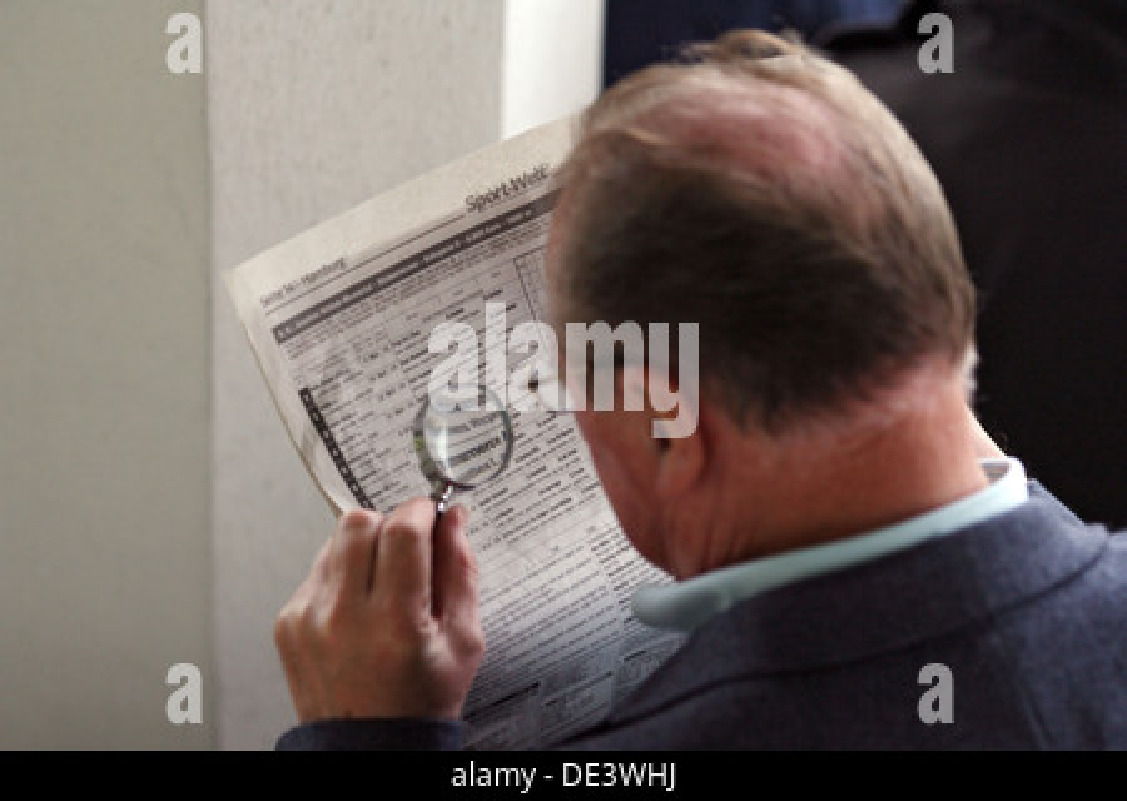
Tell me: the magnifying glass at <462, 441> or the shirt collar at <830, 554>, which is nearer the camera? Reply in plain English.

Depth-wise, of the magnifying glass at <462, 441> and the shirt collar at <830, 554>, the nearer is the shirt collar.

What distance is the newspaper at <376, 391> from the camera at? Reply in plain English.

From the viewpoint of this photo, the newspaper at <376, 391> is 104.5 cm away.

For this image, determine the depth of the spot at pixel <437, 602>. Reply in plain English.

The z-distance from the camera to the spot at pixel <437, 602> is 100.9 cm.

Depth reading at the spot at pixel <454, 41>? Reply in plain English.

In this image, the depth of the spot at pixel <454, 41> is roughly 130.2 cm.

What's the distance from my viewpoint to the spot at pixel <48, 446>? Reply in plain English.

The z-distance from the camera to the spot at pixel <48, 446> is 136.0 cm.

